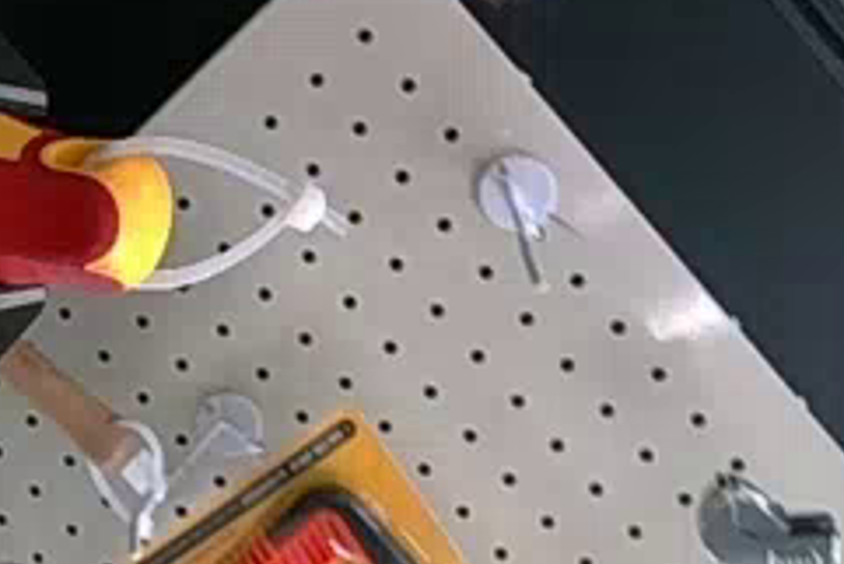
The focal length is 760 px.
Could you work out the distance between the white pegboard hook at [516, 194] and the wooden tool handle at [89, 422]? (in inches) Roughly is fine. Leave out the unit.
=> 8
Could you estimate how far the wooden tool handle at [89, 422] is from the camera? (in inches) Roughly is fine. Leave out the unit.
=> 11
